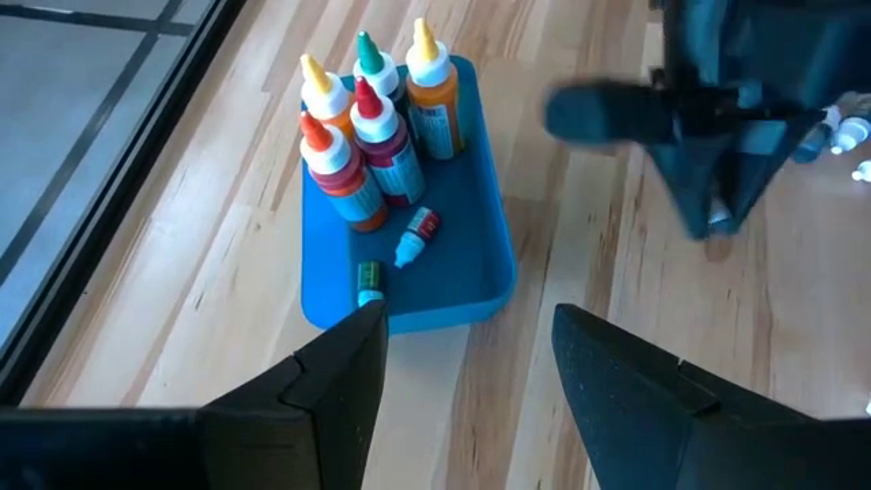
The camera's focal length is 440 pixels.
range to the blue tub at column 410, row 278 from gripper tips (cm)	21.4
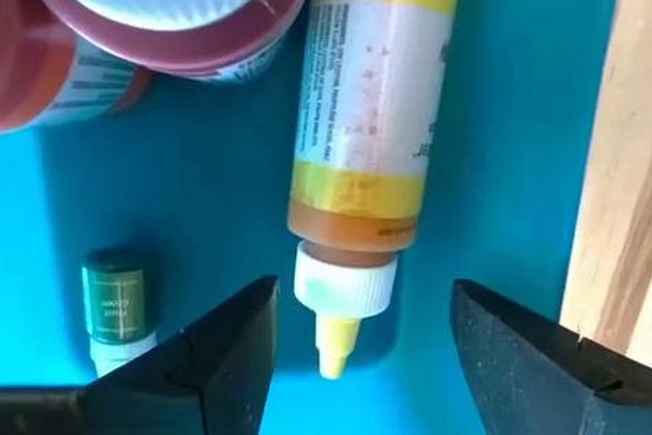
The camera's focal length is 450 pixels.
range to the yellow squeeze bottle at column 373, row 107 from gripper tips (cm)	4.6
